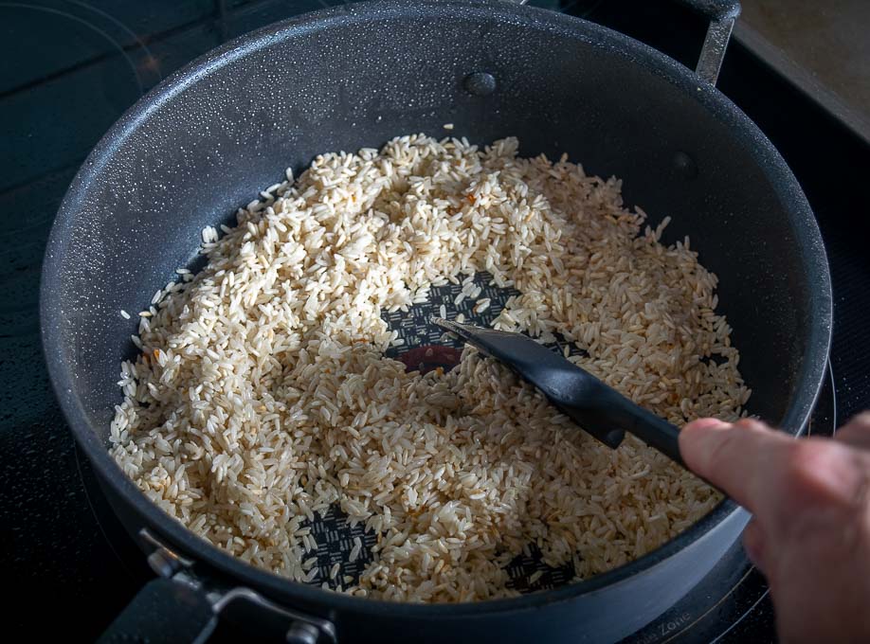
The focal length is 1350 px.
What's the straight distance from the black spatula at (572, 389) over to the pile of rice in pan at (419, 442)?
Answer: 6.0 centimeters
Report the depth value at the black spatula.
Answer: 47.1 centimeters
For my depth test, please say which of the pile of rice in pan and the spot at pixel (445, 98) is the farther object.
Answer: the spot at pixel (445, 98)
